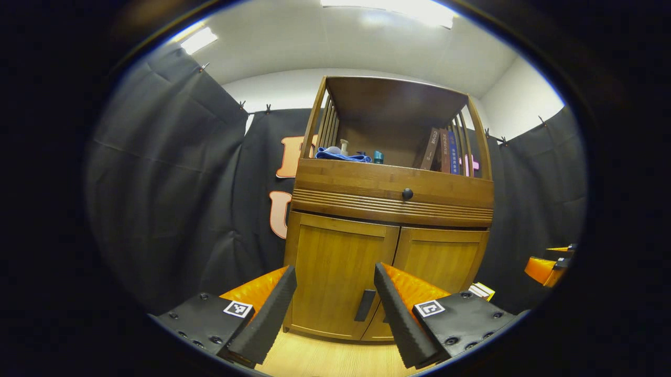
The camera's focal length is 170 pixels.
Of the blue cloth at [340, 155] and the wooden shoe cabinet at [390, 183], the camera is closer to the wooden shoe cabinet.
The direct distance between the round black knob at [407, 195] and the dark vertical handle at [365, 305] works out to 33.9 centimetres.
From where the picture was taken, the dark vertical handle at [365, 305] is about 33.7 centimetres away.
Of the round black knob at [407, 195] and the spot at pixel [281, 242], the shallower in depth is the round black knob at [407, 195].
The range from the camera to the spot at pixel [422, 148] is 62.7 centimetres.
From the lens, the spot at pixel [464, 170] is about 48.4 centimetres away.
Ranking the spot at pixel [245, 296] and the spot at pixel [462, 224] by depth, the farther comes out as the spot at pixel [462, 224].
